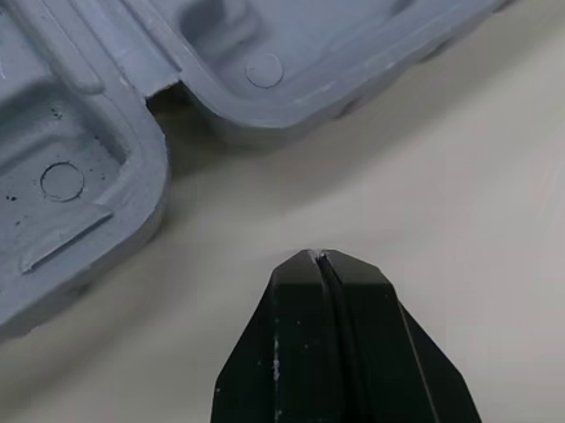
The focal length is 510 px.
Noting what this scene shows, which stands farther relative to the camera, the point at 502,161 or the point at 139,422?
the point at 502,161

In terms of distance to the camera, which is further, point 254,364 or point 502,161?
point 502,161

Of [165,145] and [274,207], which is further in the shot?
[274,207]

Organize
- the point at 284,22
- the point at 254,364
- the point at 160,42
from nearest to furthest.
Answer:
the point at 254,364 < the point at 160,42 < the point at 284,22

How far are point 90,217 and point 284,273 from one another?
3.2 cm

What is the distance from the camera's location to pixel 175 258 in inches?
3.95

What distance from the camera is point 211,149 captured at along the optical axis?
0.107 m

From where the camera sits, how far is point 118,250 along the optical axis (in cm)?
7.9

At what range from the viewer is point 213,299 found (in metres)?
0.099

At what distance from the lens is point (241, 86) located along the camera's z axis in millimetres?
104

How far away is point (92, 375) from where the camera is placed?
9.3 centimetres

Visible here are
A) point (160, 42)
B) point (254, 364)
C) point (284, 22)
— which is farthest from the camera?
point (284, 22)

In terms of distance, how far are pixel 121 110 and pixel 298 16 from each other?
1.89 inches

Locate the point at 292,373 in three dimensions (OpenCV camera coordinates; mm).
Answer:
(1, 20, 61)

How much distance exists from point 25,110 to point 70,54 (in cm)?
1.9

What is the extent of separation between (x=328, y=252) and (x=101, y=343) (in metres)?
0.046

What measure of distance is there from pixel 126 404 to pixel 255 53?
74 millimetres

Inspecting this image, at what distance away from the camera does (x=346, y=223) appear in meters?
0.107

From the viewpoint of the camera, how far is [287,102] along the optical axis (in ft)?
0.282

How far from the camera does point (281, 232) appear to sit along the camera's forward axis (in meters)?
0.104

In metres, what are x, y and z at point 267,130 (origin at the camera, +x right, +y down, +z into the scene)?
(-0.003, -0.014, 0.085)

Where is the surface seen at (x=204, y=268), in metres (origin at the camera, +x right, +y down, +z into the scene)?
(-0.016, 0.011, 0.100)

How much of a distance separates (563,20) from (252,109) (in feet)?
0.289
